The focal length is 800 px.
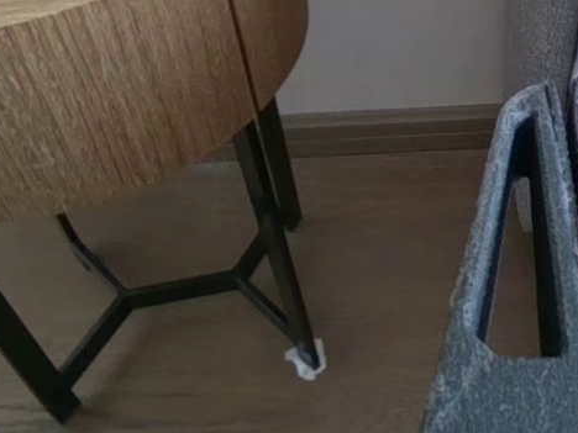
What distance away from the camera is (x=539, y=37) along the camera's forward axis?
710 mm

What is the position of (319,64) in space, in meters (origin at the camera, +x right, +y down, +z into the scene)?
(0.045, -0.220, 1.161)

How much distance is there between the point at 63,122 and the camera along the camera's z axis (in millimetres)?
510

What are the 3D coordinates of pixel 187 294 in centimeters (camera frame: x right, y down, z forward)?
(-12.3, 9.8, 109.5)

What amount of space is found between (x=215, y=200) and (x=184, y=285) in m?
0.201

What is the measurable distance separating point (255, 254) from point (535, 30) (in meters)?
0.494

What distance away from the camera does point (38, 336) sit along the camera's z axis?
3.836ft

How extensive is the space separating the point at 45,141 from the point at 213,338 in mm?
632

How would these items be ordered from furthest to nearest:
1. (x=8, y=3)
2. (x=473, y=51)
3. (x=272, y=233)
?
(x=473, y=51) > (x=272, y=233) > (x=8, y=3)

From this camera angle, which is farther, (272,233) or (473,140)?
(473,140)

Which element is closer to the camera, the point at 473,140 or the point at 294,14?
the point at 294,14

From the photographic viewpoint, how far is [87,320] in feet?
3.841

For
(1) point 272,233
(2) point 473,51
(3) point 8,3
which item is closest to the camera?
(3) point 8,3

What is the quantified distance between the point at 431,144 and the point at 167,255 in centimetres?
43.3

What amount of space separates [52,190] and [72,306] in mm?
670

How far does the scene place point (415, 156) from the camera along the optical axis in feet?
4.143

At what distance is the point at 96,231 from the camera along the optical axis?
1.264 metres

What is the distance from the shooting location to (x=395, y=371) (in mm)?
1040

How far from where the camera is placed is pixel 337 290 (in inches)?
44.69

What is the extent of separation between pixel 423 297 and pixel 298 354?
0.186 metres

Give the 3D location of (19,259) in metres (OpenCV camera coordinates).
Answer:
(-0.368, 0.056, 1.253)

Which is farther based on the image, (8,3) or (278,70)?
(278,70)

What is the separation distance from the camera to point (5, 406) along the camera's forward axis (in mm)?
1096
